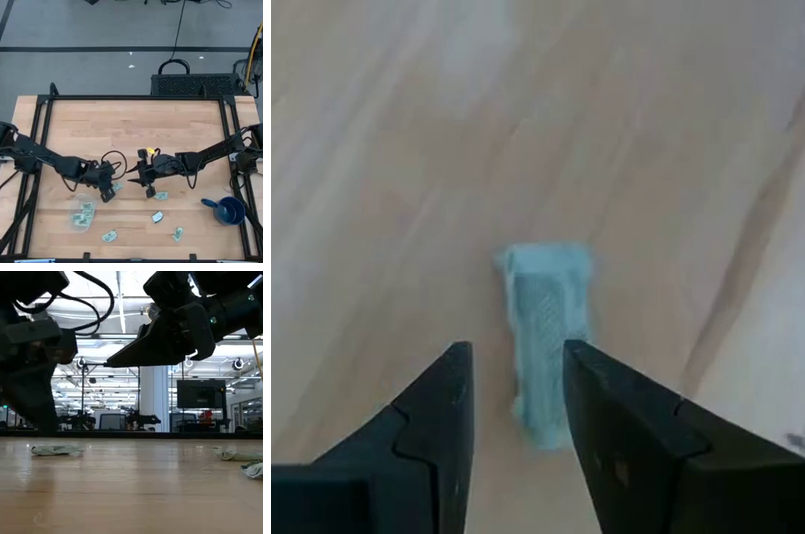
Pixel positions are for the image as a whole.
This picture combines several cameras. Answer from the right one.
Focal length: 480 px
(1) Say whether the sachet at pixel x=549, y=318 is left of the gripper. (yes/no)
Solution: no
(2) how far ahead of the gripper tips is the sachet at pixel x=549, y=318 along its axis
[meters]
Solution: 0.022 m
